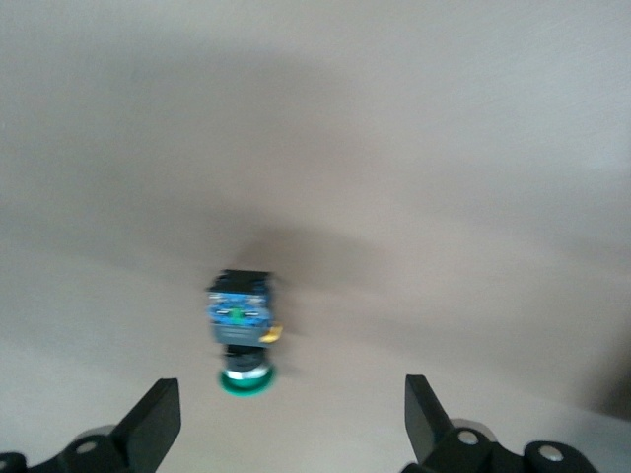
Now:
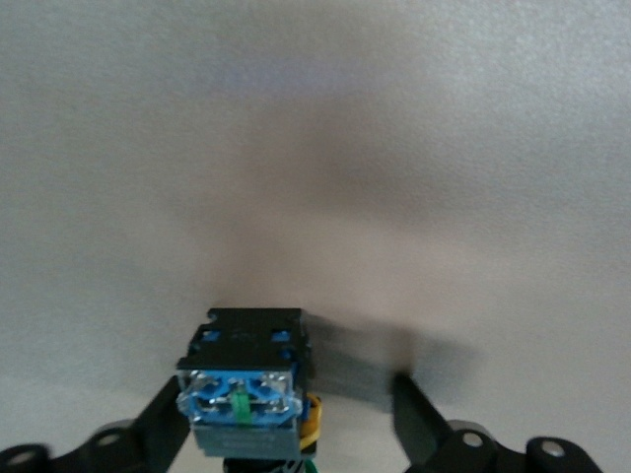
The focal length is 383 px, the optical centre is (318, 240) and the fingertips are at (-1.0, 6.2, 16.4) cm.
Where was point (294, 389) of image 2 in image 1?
[266, 307]
